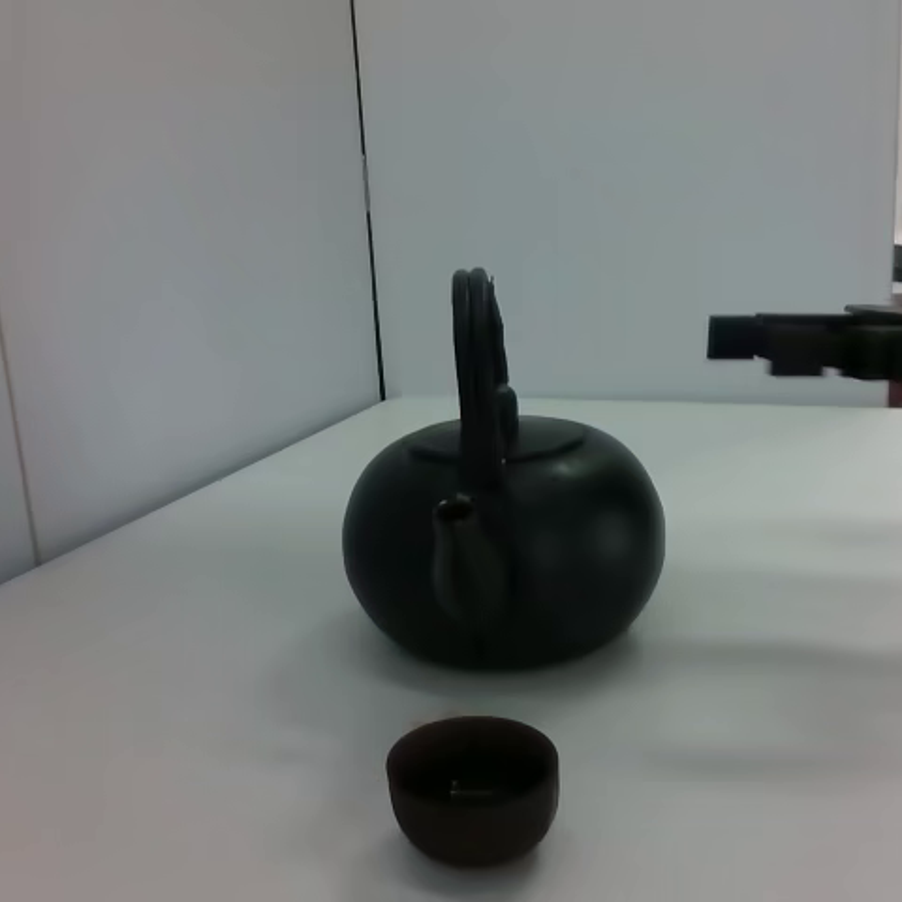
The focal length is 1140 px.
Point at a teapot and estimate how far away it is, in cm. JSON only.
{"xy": [506, 536], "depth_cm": 42.5}
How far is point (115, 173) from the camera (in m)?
0.703
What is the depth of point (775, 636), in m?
0.478
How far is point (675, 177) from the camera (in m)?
0.862
